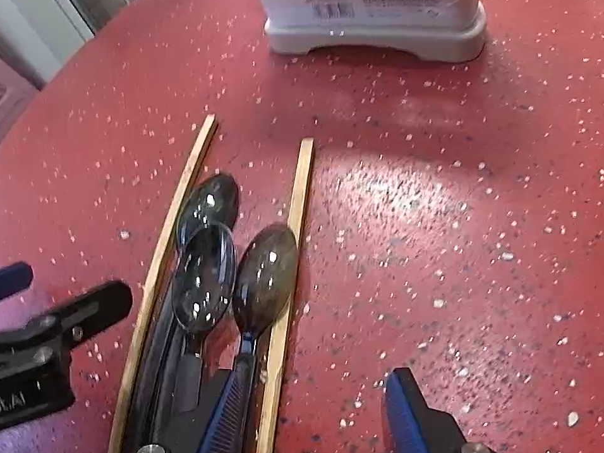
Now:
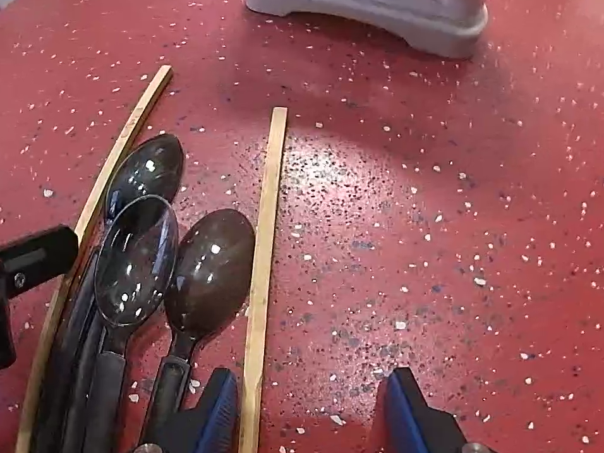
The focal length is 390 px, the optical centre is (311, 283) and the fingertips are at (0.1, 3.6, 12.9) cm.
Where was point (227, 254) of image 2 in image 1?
[283, 260]
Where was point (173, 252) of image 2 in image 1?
[233, 268]
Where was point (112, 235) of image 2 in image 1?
[185, 260]
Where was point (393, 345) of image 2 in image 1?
[433, 322]
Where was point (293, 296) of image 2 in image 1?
[342, 291]
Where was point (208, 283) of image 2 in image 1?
[269, 287]
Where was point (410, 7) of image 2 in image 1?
[412, 23]
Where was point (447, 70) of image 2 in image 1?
[458, 74]
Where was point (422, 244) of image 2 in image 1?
[451, 231]
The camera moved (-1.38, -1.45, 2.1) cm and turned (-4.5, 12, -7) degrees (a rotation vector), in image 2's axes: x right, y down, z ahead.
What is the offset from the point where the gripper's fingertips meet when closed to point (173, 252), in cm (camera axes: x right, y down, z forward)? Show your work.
Match in image 1: (233, 268)
Lens distortion: small
Without the rotation = (233, 268) rotated by (4.5, -12, 7) degrees = (147, 220)
Shift in y = 220 − 252 = -32 px
Pixels from centre = 220 − 283 = -63 px
Depth = (focal length × move down − pixels from centre × move ahead) / shift = (390 × (-1.45) − (-63) × 2.1) / (-32) = (-565.5 − (-132.3)) / (-32) = -433.2 / (-32) = 13.5 cm
Right of the camera ≈ -5.0 cm
Down from the camera ≈ -1.1 cm
Offset = (right, down, depth) − fingertips = (-5.0, -1.1, 13.5) − (0.1, 3.6, 12.9) = (-5.1, -4.7, 0.6) cm
Between the fingers? no
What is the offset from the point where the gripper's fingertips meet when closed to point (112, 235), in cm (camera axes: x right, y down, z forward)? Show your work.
Match in image 1: (185, 260)
Lens distortion: too large to triangulate
Estimated depth ≈ 13.8 cm
Right of the camera ≈ -7.8 cm
Down from the camera ≈ -1.8 cm
Offset = (right, down, depth) − fingertips = (-7.8, -1.8, 13.8) − (0.1, 3.6, 12.9) = (-7.9, -5.4, 0.9) cm
Between the fingers? no
